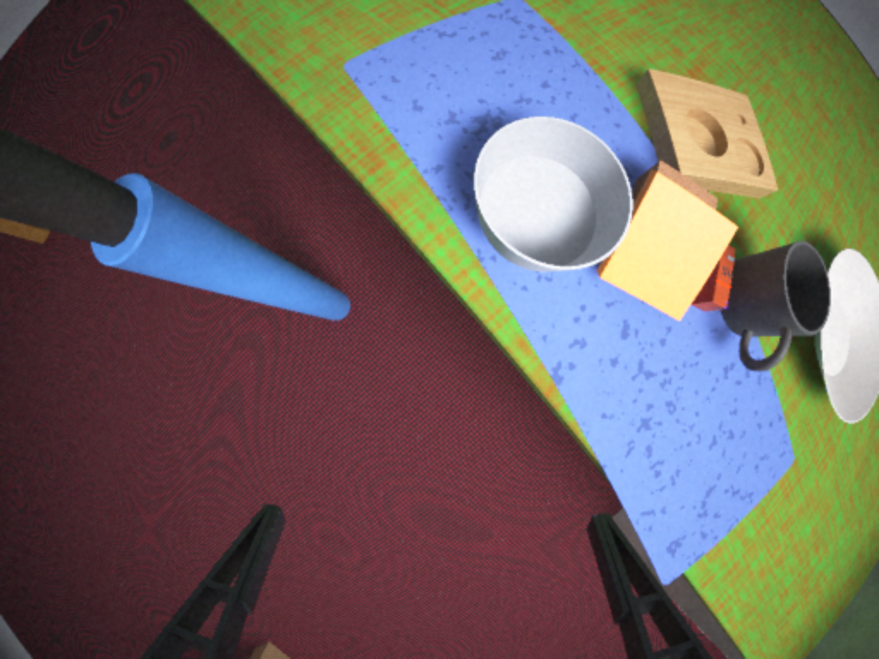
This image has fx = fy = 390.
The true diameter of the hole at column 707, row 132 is 52 millimetres.
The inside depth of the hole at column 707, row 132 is 18 millimetres.
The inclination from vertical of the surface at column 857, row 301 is 51°.
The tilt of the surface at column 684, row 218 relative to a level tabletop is 34°.
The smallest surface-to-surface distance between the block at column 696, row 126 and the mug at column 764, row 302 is 67 millimetres.
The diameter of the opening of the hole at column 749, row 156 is 42 millimetres.
